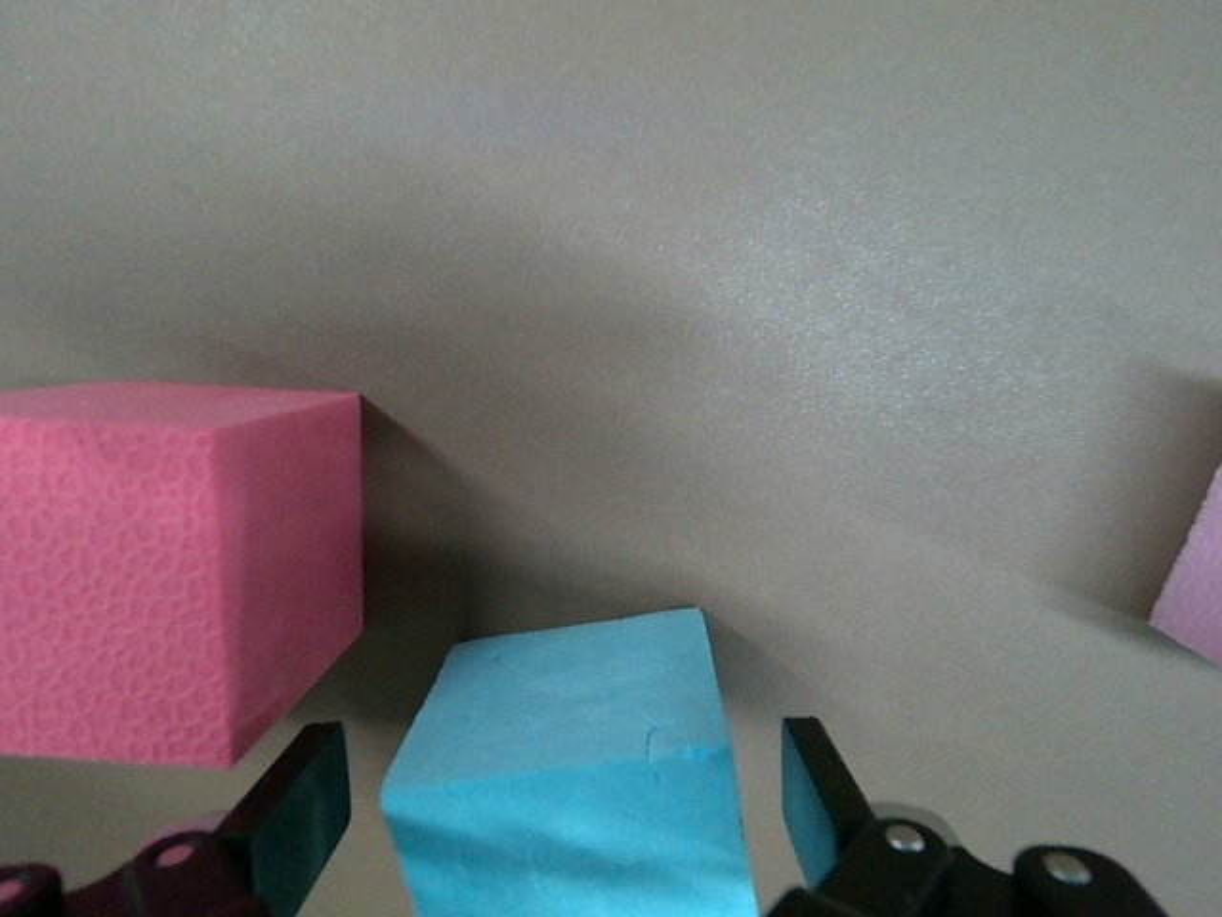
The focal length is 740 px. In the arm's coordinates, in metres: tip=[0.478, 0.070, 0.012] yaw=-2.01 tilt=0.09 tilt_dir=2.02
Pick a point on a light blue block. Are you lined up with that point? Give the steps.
Light blue block: pixel (564, 784)
Where the gripper would land: (566, 730)
Offset right in the picture ≈ 0.004 m
Offset up in the picture ≈ 0.016 m (as if seen from straight overhead; perspective puts the point's pixel below the landing spot)
Picture right, in the arm's axes = (cos(yaw), sin(yaw)) = (cos(-2.01), sin(-2.01)) = (-0.425, -0.905)
Picture up, in the arm's axes = (-sin(yaw), cos(yaw)) = (0.905, -0.425)
Move = offset right * picture right + offset up * picture up = 0.004 * (-0.425, -0.905) + 0.016 * (0.905, -0.425) = (0.013, -0.010) m
New position = tip + move = (0.478, 0.070) + (0.013, -0.010) = (0.491, 0.060) m
Distance to move = sqrt(0.013^2 + (-0.010)^2) = 0.016 m
Lined up (within 0.02 m)? 0.016 < 0.02, so yes
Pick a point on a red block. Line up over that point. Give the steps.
Red block: pixel (172, 564)
Where the gripper would land: (566, 730)
Offset right in the picture ≈ -0.056 m
Offset up in the picture ≈ 0.053 m
Picture right, in the arm's axes = (cos(yaw), sin(yaw)) = (cos(-2.01), sin(-2.01)) = (-0.425, -0.905)
Picture up, in the arm's axes = (-sin(yaw), cos(yaw)) = (0.905, -0.425)
Move = offset right * picture right + offset up * picture up = -0.056 * (-0.425, -0.905) + 0.053 * (0.905, -0.425) = (0.072, 0.028) m
New position = tip + move = (0.478, 0.070) + (0.072, 0.028) = (0.550, 0.098) m
Distance to move = sqrt(0.072^2 + 0.028^2) = 0.077 m
Lined up before moving (within 0.02 m)? 0.077 >= 0.02, so no
